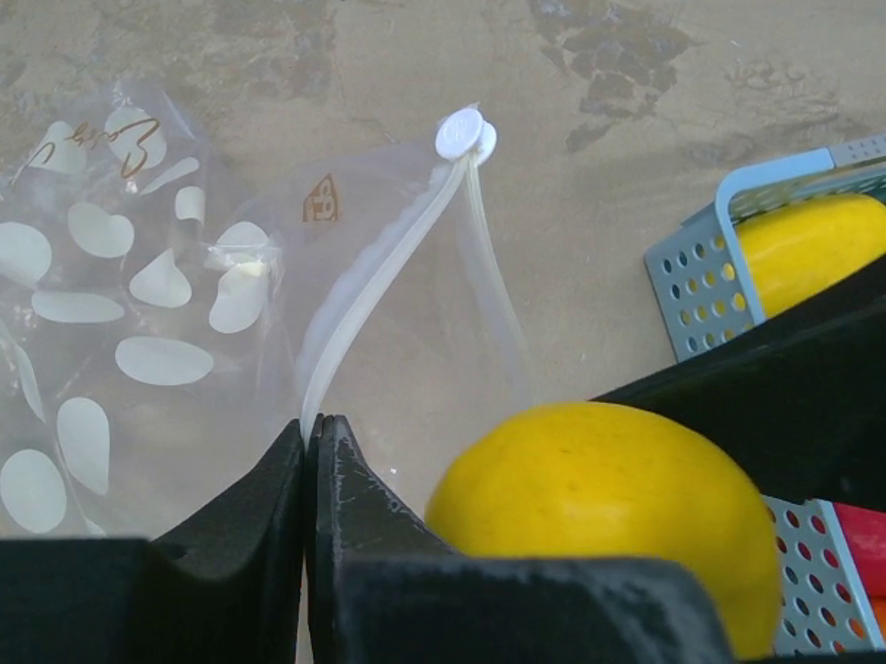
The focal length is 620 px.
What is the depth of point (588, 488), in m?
0.10
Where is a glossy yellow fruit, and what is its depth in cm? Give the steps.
Pixel: (592, 479)
Endpoints: (468, 448), (778, 567)
Size in the image = √((778 - 468)² + (567 - 448)²) = 332 px
Physical size ≈ 6.0 cm
Depth = focal length × physical size / size in the image = 620 × 6.0 / 332 = 11.2 cm
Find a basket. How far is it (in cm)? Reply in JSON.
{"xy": [710, 306], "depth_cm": 30.6}
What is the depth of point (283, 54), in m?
0.37
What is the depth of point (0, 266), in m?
0.32
